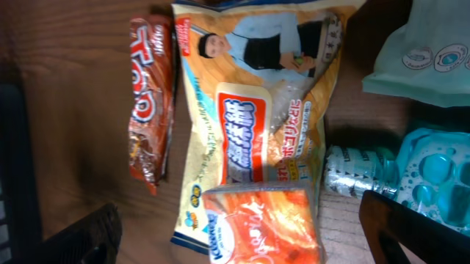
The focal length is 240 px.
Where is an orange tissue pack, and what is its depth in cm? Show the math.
Position in the image: (261, 227)
Endpoints: (207, 224), (315, 222)
Size in pixels = √((315 - 207)² + (224 - 222)²) = 108 px
Actual size ≈ 6.7 cm
Distance = focal length × actual size / size in pixels = 240 × 6.7 / 108 = 14.9 cm
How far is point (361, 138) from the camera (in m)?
0.173
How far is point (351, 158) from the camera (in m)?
0.150
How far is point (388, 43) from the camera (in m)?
0.138
